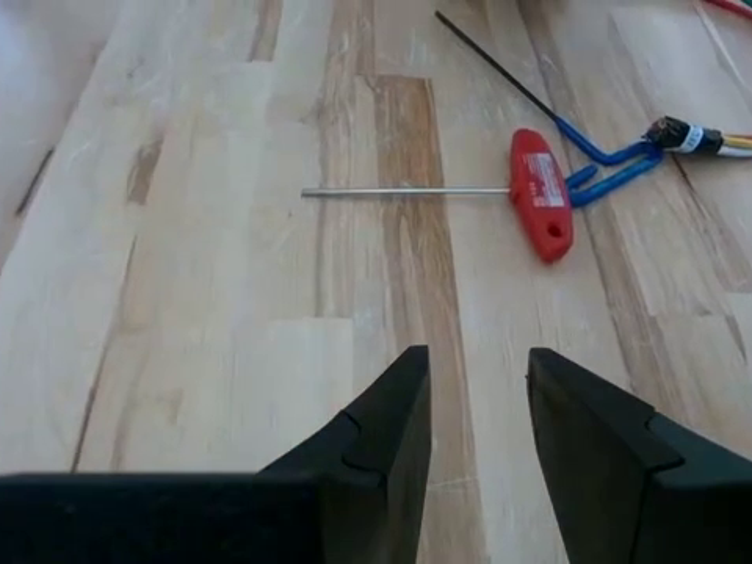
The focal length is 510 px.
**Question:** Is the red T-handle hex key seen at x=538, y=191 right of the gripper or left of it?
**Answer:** right

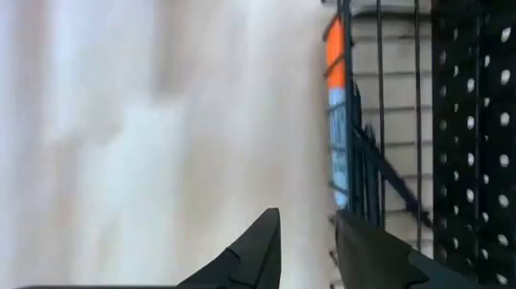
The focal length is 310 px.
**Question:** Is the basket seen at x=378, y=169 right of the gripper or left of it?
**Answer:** right

